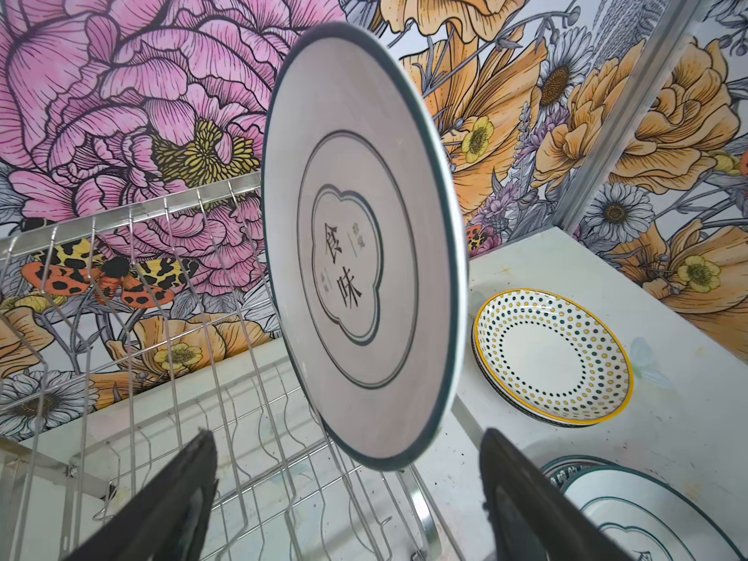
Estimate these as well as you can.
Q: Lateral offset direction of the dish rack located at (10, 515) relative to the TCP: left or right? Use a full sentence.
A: To grasp the dish rack, the jaws have to slide left.
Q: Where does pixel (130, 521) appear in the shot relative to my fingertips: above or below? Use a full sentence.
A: In the shot, pixel (130, 521) is below the fingertips.
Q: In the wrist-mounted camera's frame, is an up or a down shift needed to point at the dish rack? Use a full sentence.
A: Judging by the wrist camera, the tool tip reaches alignment with the dish rack by moving down.
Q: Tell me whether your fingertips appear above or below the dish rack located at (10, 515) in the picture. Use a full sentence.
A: The fingertips appear above the dish rack located at (10, 515) in the picture.
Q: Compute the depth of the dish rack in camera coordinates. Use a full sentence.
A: The dish rack sits 26.1 centimetres from the camera.
